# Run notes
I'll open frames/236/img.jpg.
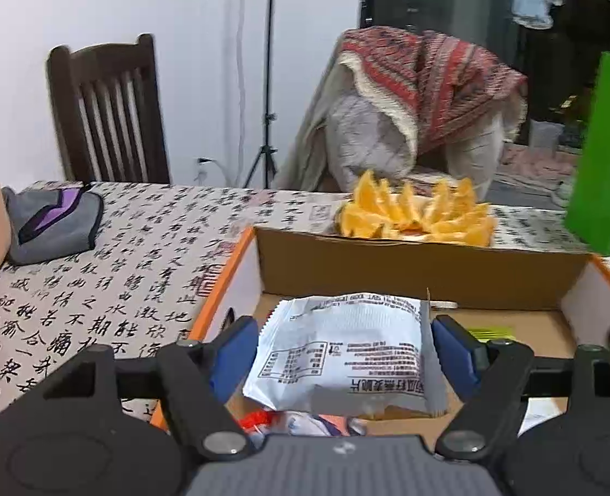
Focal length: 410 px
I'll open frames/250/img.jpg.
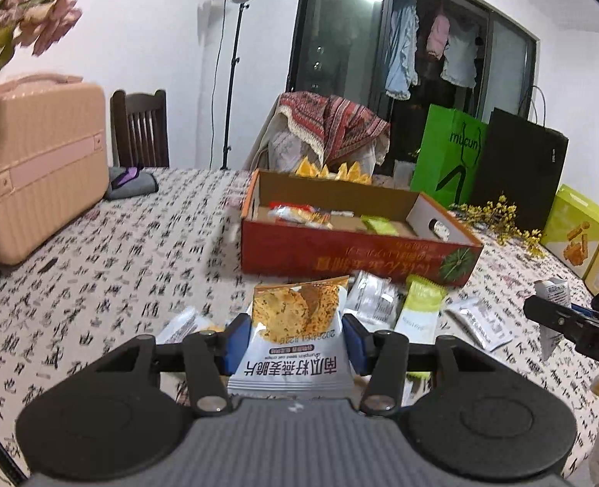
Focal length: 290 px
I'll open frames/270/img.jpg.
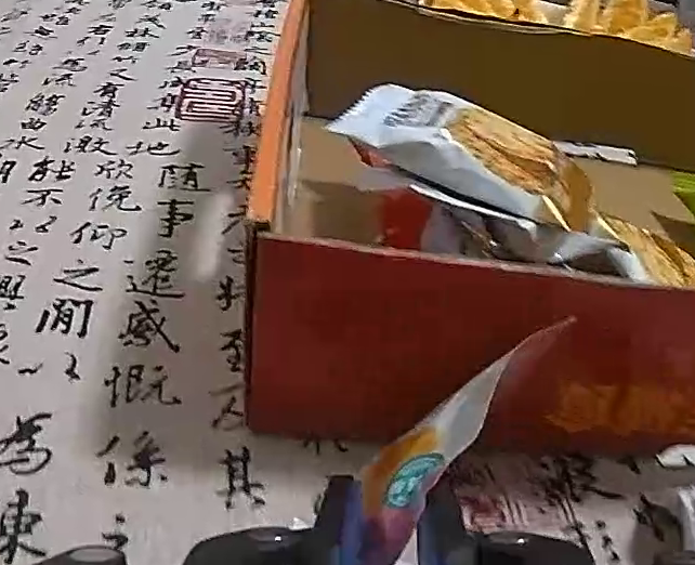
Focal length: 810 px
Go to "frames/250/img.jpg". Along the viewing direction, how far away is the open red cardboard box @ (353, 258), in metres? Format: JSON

{"value_m": 0.34}

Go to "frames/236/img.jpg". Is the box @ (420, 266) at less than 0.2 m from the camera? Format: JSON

{"value": false}

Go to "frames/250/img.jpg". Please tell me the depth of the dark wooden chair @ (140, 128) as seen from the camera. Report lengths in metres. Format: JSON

{"value_m": 0.86}

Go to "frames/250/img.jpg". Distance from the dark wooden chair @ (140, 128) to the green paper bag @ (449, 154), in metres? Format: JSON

{"value_m": 0.99}

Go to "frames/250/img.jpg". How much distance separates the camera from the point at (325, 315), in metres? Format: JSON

{"value_m": 0.14}

